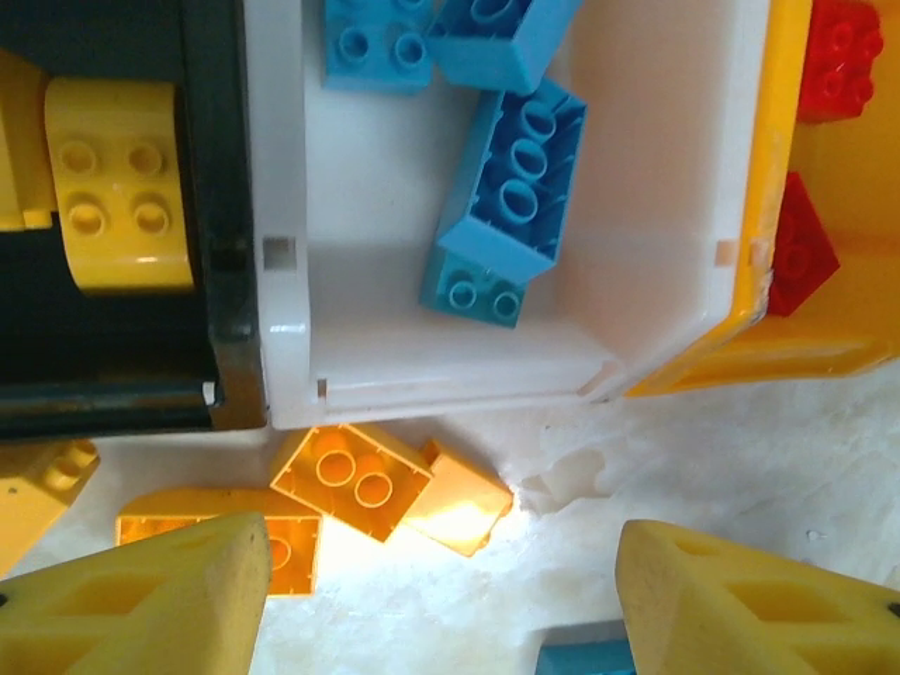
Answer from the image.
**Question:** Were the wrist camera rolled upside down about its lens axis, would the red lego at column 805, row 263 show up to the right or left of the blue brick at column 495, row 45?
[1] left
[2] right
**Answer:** [1] left

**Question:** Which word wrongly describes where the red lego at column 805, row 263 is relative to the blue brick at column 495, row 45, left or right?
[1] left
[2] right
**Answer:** [1] left

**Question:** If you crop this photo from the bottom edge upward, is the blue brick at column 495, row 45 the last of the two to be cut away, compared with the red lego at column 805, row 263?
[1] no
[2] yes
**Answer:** [2] yes

